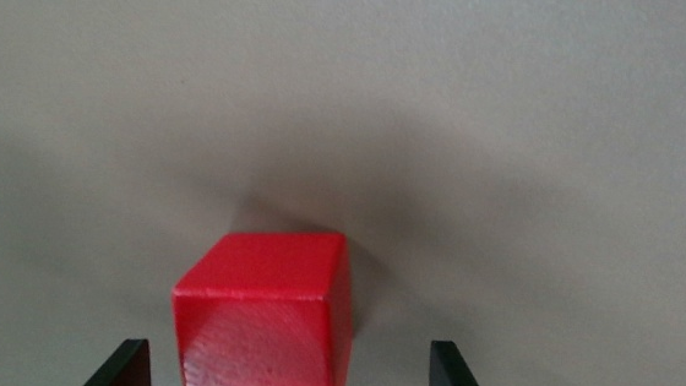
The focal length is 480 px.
For the jaws to reach the red block located at [265, 343], they need to travel 0 inches to the left, 1 inch up and 1 inch back.
